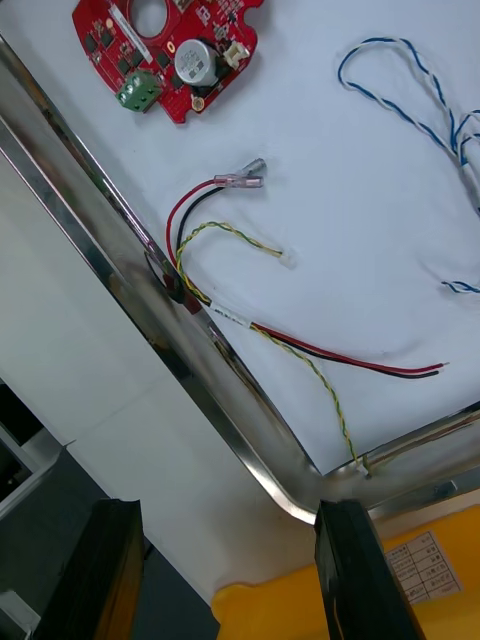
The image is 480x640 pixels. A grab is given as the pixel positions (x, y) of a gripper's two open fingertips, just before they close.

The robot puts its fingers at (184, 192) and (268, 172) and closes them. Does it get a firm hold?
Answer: No

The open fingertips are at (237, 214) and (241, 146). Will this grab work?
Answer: Yes

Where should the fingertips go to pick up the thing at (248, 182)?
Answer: [[237, 150], [237, 210]]

